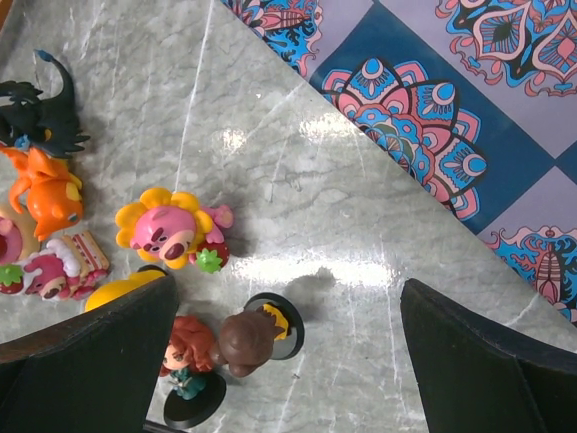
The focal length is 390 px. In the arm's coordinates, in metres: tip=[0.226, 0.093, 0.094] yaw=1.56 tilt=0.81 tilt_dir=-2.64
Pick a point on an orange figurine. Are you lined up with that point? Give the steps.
Orange figurine: at (55, 205)
Going straight down, the gripper lands at: (361, 244)
Offset right in the image ≈ -0.226 m
Offset up in the image ≈ 0.016 m
Image right, in the arm's axes = (cos(yaw), sin(yaw)) = (cos(1.56), sin(1.56)) = (0.011, 1.000)
Image up, in the arm's axes = (-sin(yaw), cos(yaw)) = (-1.000, 0.011)
Move = offset right × image right + offset up × image up = -0.226 × (0.011, 1.000) + 0.016 × (-1.000, 0.011) = (-0.018, -0.226) m
Goal = tip + move = (0.226, 0.093) + (-0.018, -0.226) = (0.208, -0.133) m
Distance to move = √((-0.018)² + (-0.226)²) = 0.227 m
Lined up (within 0.02 m)? 0.227 ≥ 0.02, so no
